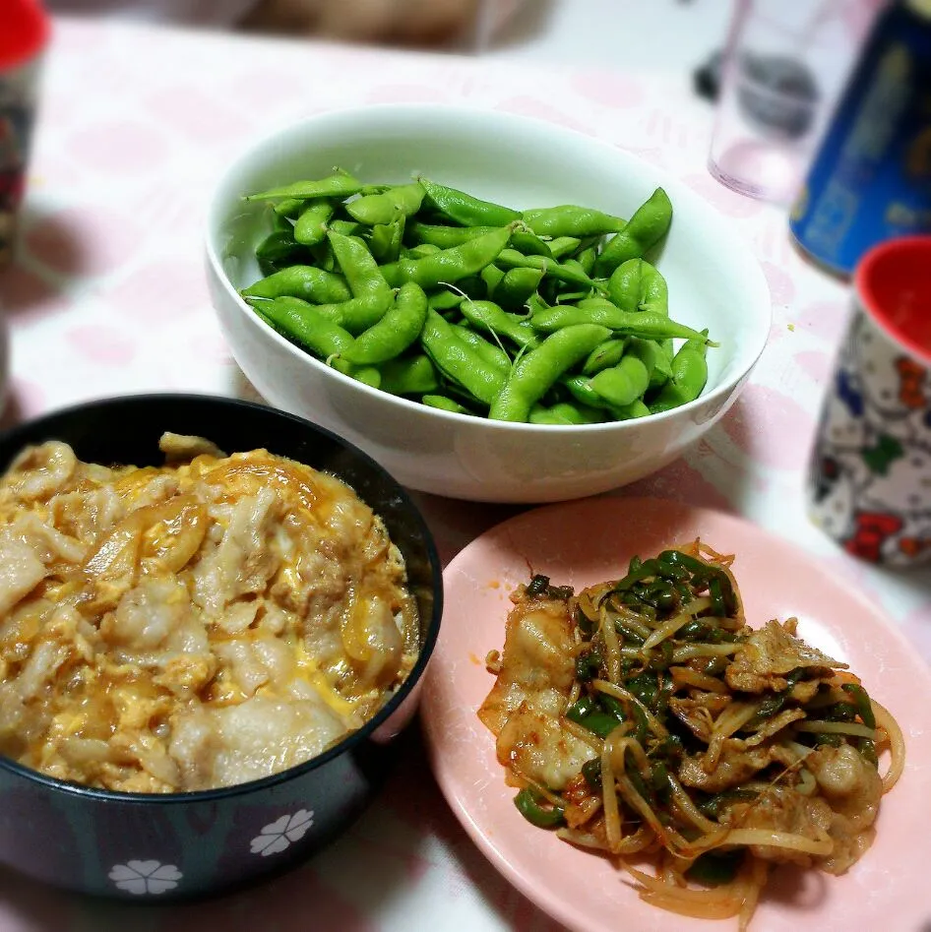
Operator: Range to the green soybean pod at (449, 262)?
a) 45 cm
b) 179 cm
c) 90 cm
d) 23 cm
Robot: a
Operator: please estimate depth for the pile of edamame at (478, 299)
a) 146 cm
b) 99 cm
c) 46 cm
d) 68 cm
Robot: c
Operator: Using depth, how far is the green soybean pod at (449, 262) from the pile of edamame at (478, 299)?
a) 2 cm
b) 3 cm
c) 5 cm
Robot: a
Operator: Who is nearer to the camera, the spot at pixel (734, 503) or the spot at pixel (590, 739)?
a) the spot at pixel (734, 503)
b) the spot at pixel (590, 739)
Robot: b
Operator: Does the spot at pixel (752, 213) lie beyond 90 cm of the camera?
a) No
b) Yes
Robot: a
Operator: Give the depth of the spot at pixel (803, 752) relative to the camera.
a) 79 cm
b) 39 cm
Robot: b
